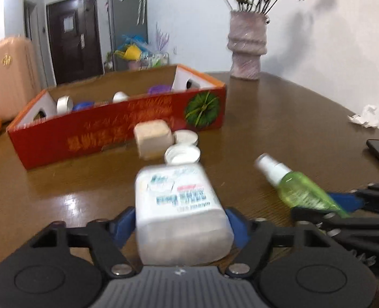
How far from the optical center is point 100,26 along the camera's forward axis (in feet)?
11.090

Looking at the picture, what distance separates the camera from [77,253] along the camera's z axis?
0.431ft

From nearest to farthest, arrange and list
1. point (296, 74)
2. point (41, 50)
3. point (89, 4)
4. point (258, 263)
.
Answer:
point (258, 263)
point (296, 74)
point (41, 50)
point (89, 4)

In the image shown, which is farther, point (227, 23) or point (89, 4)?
point (89, 4)

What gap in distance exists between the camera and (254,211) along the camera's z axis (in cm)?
17.9

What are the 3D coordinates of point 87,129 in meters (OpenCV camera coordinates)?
(-0.130, -0.032, 0.231)

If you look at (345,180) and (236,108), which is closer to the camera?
(345,180)

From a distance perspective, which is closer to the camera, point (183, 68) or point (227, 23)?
point (183, 68)

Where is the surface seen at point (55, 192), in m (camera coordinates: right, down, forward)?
(-0.155, 0.044, 0.192)

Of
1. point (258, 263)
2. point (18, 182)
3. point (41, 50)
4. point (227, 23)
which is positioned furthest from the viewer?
point (41, 50)

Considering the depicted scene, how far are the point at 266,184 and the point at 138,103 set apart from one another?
7.05 inches

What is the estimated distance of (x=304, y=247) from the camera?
2.57 inches

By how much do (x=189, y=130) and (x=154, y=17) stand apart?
2490 mm

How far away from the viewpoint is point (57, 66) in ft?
11.163

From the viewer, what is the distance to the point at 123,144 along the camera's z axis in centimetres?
26.4

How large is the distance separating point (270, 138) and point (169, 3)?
1958mm

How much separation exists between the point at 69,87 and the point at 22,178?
0.246 m

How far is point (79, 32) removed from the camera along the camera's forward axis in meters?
3.260

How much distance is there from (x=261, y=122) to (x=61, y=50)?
464.9cm

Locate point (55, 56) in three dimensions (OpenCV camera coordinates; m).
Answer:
(-2.864, -2.156, 3.269)

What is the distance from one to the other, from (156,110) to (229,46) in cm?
47.3

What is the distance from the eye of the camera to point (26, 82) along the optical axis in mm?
372

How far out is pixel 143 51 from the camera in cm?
219.0
